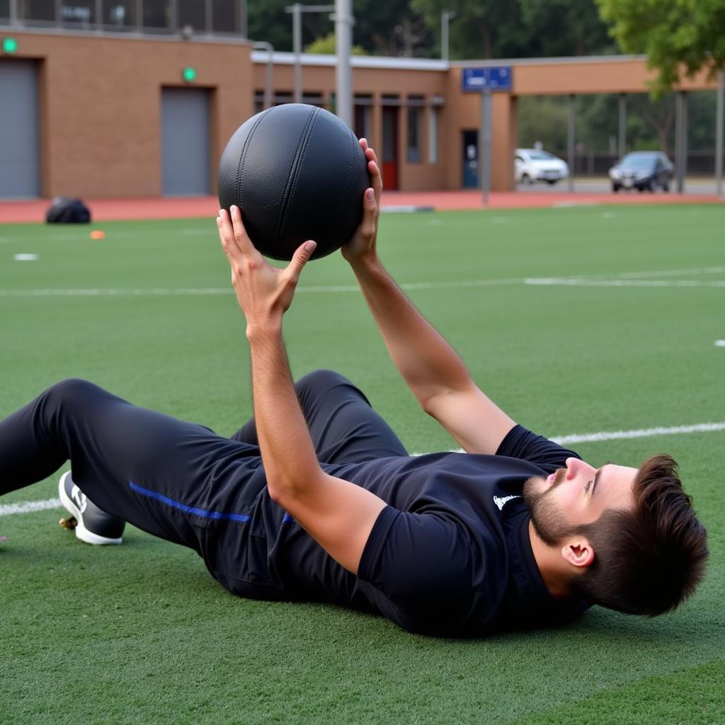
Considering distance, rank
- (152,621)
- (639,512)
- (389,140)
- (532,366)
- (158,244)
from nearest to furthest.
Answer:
(639,512) → (152,621) → (532,366) → (158,244) → (389,140)

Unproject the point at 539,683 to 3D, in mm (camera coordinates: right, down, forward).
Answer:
(464, 840, 3205)

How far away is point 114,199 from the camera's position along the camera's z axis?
38.9 meters

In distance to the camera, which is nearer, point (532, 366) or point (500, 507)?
point (500, 507)

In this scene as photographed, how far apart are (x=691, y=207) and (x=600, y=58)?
16014mm

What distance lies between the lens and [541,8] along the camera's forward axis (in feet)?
246

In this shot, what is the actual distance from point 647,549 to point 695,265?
1354cm

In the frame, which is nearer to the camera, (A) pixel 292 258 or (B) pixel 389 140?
(A) pixel 292 258

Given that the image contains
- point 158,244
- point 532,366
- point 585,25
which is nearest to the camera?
point 532,366

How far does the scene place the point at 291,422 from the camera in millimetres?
3102

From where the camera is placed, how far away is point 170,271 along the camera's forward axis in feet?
51.3

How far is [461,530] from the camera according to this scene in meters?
3.33

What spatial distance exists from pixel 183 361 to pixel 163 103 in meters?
33.3

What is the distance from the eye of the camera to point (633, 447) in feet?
19.4

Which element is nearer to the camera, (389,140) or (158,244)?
(158,244)

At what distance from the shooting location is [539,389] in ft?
24.2

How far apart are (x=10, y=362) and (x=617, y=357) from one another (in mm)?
4184

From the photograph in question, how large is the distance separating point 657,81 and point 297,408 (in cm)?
3653

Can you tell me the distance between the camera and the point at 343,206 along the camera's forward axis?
144 inches

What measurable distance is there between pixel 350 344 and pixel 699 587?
5.53m

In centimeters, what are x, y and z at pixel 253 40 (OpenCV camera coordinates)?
(-675, -2003, 7606)

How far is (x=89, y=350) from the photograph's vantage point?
894 centimetres

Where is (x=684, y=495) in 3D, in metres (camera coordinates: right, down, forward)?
(0.83, 0.34, 3.14)
